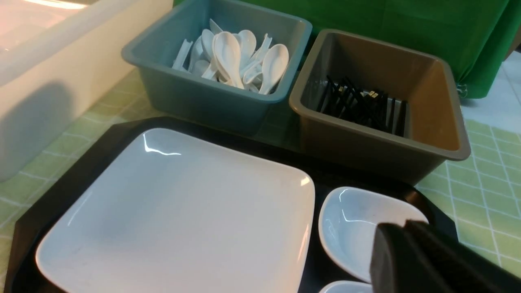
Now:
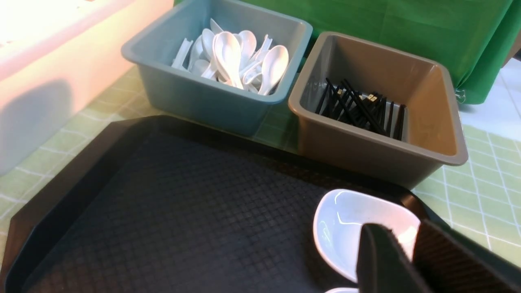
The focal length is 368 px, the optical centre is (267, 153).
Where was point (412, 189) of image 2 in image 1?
[416, 185]
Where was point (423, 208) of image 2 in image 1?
[427, 205]
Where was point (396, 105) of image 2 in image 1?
[398, 101]
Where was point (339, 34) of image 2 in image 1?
[339, 32]
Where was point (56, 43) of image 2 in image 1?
[56, 47]
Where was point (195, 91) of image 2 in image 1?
[196, 92]
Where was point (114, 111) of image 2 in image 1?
[116, 113]
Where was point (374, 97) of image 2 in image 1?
[375, 94]
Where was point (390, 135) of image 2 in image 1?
[392, 131]
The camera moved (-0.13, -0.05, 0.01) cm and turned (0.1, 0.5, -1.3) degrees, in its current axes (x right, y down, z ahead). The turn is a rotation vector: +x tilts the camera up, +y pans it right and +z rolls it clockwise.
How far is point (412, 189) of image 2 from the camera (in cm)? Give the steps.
Same point in image 1: (416, 185)
Lens distortion: small
Corrected for the turn = (416, 185) rotated by (-0.1, -0.5, 1.3) degrees = (412, 189)
Disparity in x = 412 - 412 = 0 px, too small to triangulate
Estimated depth ~ 53.1 cm
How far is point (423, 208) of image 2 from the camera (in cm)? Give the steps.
Same point in image 1: (427, 205)
Lens distortion: small
Corrected for the turn = (427, 205) rotated by (-0.1, -0.5, 1.3) degrees = (422, 209)
Disparity in x = 422 - 423 = -1 px, too small to triangulate
Estimated depth ~ 46.6 cm
